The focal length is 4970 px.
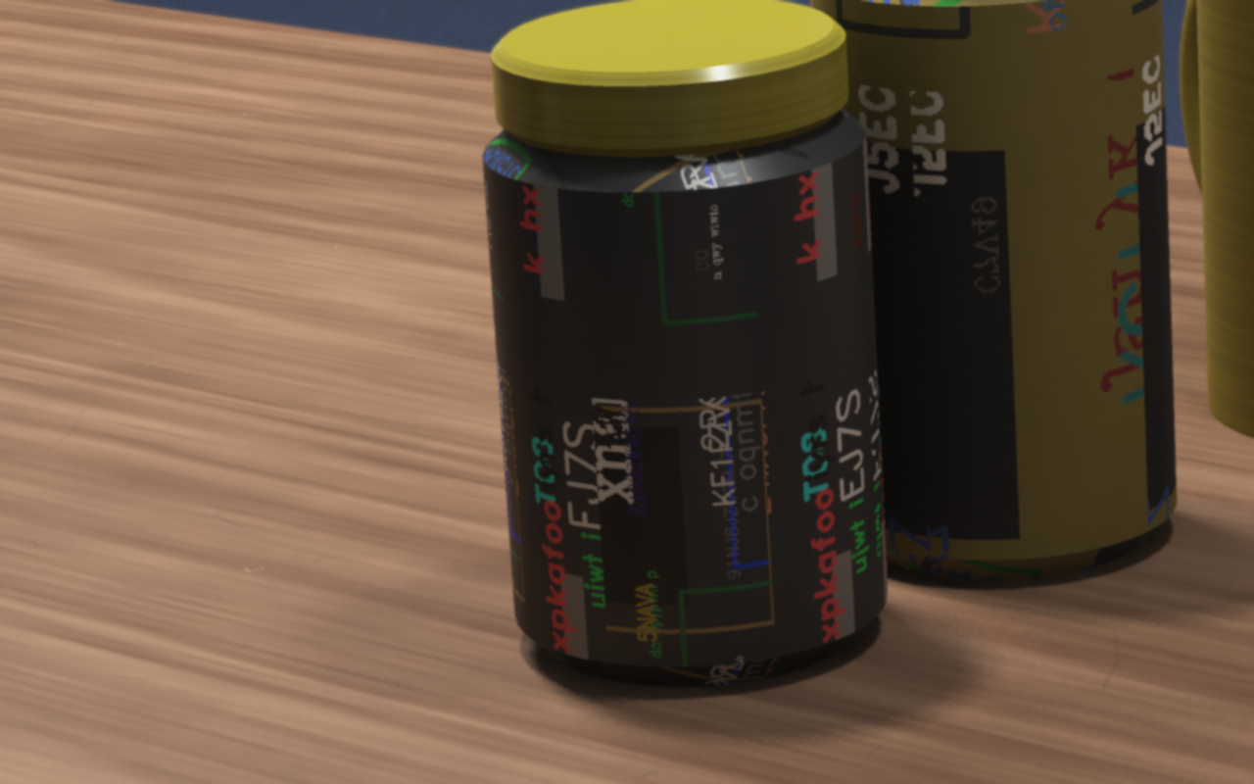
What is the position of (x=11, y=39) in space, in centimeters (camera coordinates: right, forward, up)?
(-17.8, 143.6, 10.2)

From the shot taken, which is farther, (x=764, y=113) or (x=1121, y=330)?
(x=1121, y=330)

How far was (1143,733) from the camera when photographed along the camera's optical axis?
84.9 centimetres

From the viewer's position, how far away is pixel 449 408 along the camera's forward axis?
1.057 metres

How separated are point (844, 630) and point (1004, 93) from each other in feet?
0.332

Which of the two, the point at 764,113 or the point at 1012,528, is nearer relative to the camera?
the point at 764,113

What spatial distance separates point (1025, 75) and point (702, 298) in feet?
0.266

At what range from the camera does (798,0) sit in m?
4.735

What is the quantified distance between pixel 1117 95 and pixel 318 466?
20.5cm

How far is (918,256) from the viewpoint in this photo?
909 millimetres

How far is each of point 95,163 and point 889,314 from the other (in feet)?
1.365

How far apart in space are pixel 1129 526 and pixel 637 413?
0.114 m

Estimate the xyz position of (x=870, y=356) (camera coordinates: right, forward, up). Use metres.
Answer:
(0.043, 0.886, 0.006)

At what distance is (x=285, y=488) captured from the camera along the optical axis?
1.010 metres

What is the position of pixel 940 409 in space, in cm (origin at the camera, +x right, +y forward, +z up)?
(5.8, 91.6, -0.3)

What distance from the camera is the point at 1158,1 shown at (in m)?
0.915

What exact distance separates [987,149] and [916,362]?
43mm

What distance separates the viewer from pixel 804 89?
0.860m

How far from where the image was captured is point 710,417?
2.833 ft

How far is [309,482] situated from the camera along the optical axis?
1.013 meters
